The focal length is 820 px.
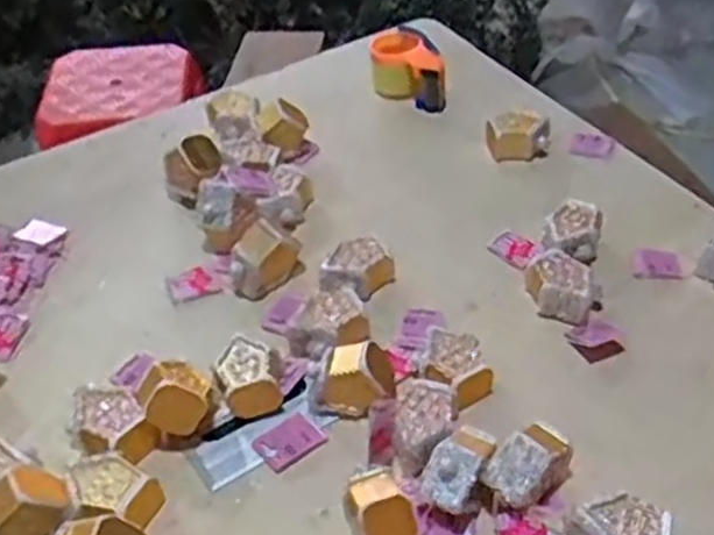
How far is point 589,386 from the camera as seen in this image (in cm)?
81.6

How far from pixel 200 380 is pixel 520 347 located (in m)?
0.328

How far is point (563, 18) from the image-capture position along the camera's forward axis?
255.9cm

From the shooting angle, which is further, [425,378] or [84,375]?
[84,375]

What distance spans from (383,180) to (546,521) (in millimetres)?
544

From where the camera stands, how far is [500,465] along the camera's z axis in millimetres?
701

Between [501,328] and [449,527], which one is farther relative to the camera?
[501,328]

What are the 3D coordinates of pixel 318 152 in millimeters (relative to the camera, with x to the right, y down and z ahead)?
(-49, -153, 1151)

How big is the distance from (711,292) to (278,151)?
22.34 inches

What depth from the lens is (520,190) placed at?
3.625 feet

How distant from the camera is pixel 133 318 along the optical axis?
94.6 cm

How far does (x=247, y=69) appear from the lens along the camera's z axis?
1883mm

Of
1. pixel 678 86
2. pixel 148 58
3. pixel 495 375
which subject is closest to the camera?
pixel 495 375

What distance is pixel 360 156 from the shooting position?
1.147 meters

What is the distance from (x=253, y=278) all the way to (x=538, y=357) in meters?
0.326

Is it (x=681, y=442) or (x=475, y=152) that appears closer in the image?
(x=681, y=442)

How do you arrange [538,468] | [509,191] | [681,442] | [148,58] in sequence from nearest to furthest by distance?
1. [538,468]
2. [681,442]
3. [509,191]
4. [148,58]

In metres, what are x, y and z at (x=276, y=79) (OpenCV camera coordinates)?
(-0.106, -0.255, 1.185)

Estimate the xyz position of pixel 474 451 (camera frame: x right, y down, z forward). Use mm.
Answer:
(105, 164, 715)

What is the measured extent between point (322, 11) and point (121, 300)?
1.607 m

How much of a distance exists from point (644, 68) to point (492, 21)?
1.754 ft

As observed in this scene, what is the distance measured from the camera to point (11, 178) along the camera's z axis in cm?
109.9

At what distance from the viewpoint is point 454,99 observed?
1192mm
